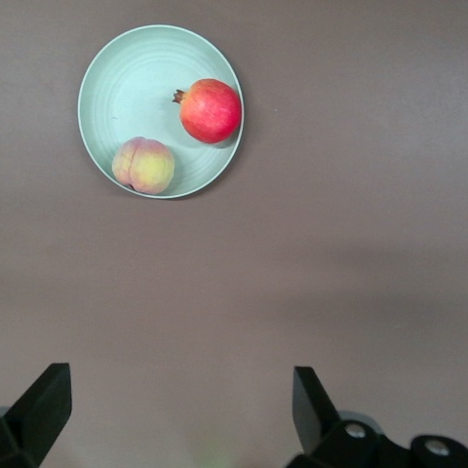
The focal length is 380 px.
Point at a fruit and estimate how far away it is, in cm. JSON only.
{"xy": [211, 111], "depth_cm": 46.4}
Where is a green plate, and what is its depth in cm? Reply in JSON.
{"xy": [133, 78], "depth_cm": 52.5}
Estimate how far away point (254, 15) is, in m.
0.505
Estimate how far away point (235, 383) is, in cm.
61.9
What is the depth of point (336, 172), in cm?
54.1
